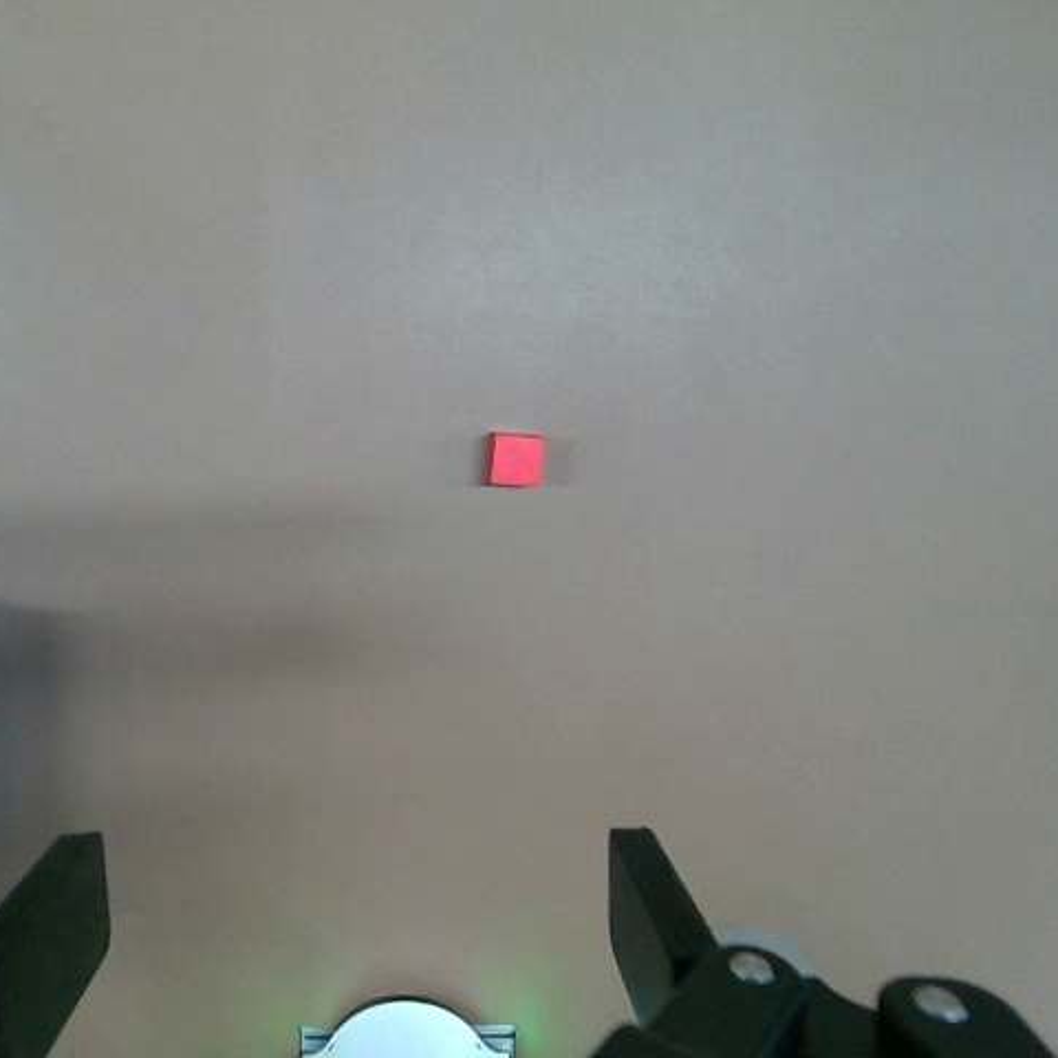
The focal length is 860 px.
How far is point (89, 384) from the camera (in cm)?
63.1
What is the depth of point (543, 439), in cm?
63.3
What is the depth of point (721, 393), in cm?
62.4
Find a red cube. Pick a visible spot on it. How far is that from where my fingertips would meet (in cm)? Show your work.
Where the fingertips would meet: at (359, 843), depth ≈ 16.4 cm
Red cube: at (514, 452), depth ≈ 61.4 cm
Forward = object depth − fingertip depth = 61.4 − 16.4 = 45.0 cm
Right of the fingertips ≈ 8.2 cm
Down from the fingertips ≈ -11.7 cm
Distance = √(forward² + right² + down²) = √(45.0² + 8.2² + (-11.7)²) = 47.2 cm
